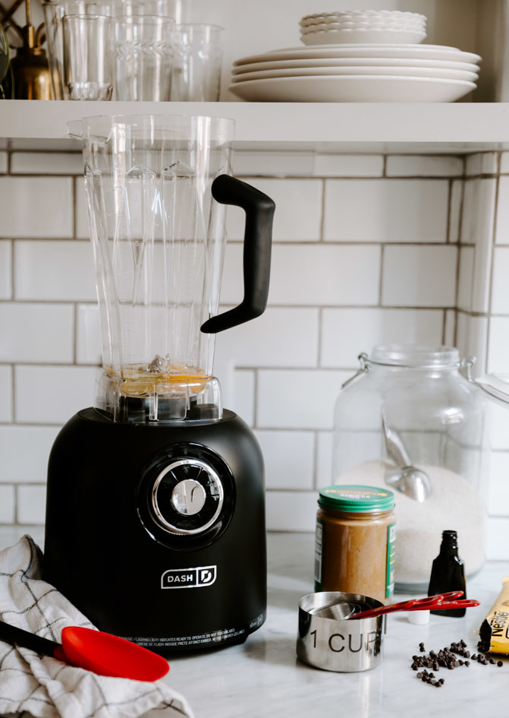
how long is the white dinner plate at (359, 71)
23.5 cm.
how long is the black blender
47.2 cm.
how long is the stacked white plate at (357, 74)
24.0 cm.
